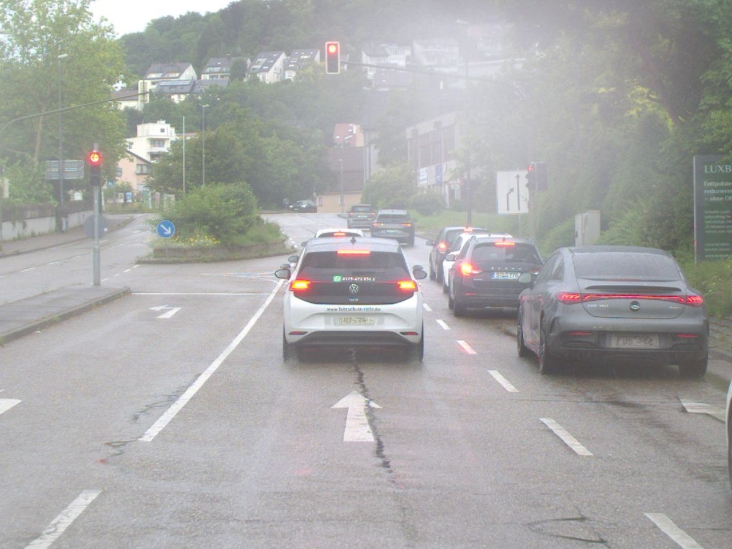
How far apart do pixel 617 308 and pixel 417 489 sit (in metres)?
9.76

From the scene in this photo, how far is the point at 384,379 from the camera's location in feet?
71.6

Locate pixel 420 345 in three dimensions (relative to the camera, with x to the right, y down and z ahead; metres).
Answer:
(0.66, 0.85, 23.69)

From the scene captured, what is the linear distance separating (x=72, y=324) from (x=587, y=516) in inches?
868

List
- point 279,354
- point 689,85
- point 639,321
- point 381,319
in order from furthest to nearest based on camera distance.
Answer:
point 689,85, point 279,354, point 381,319, point 639,321

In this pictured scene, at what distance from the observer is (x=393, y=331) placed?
23.7 meters

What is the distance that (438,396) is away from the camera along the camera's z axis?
64.6ft

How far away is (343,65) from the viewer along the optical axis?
59.1m

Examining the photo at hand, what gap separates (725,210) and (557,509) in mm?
24076

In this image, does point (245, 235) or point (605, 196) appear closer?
point (605, 196)

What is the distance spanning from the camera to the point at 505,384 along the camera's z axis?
21.5m

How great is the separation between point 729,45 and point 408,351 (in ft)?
57.9

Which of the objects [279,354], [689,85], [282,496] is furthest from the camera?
[689,85]

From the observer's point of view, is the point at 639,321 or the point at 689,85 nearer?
the point at 639,321

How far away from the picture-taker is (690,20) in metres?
37.1

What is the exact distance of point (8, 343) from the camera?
1060 inches

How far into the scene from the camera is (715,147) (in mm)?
37958

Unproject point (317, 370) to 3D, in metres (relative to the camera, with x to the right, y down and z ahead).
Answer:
(-0.58, 1.14, 23.49)

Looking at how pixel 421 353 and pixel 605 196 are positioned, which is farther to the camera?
pixel 605 196

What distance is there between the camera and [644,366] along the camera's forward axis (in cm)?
2195

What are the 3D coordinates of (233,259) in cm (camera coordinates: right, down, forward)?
(-451, -49, 6627)

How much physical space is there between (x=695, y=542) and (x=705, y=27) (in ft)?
98.6

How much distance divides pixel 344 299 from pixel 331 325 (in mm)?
349
